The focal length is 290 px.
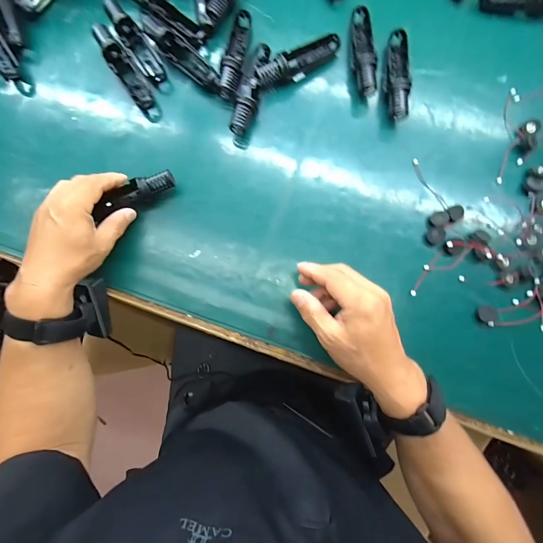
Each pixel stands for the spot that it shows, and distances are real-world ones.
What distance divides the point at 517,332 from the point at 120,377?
0.739 metres

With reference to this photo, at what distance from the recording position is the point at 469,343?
36.7 cm

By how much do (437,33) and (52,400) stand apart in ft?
2.142

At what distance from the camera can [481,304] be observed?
0.356m

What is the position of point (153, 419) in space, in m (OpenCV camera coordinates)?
(-0.286, 0.359, 0.709)

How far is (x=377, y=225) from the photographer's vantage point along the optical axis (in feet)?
1.229

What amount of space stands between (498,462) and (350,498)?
1.105 metres

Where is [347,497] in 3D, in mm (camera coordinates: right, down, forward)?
(73, 217, 280)

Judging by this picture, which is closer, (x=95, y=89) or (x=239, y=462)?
(x=239, y=462)

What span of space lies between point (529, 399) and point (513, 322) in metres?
0.098

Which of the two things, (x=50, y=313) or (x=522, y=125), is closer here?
(x=50, y=313)

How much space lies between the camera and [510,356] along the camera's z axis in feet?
1.161

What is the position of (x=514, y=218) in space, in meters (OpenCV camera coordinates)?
(0.301, -0.066, 0.363)

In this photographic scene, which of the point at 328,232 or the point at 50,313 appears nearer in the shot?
the point at 50,313

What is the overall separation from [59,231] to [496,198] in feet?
1.653

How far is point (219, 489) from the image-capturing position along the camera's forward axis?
0.839ft

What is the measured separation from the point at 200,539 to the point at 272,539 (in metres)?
0.051

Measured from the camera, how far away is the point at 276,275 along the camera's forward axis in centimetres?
37.3

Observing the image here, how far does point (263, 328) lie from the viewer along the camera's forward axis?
1.188ft

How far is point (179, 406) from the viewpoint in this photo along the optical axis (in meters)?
0.500

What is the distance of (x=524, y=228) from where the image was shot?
1.196 ft
